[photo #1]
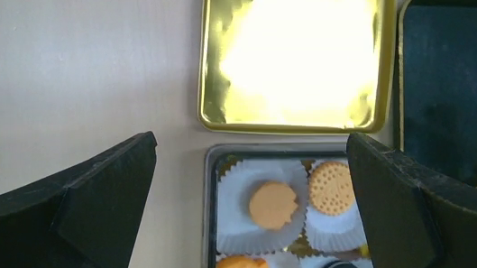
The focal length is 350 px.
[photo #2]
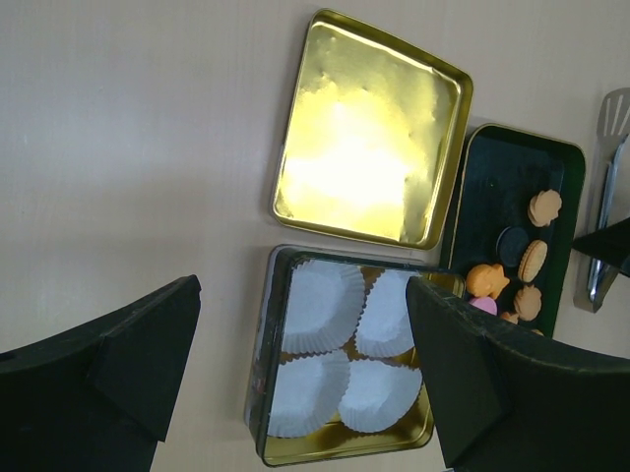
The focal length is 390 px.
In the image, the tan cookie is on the right.
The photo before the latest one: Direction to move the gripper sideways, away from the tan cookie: left.
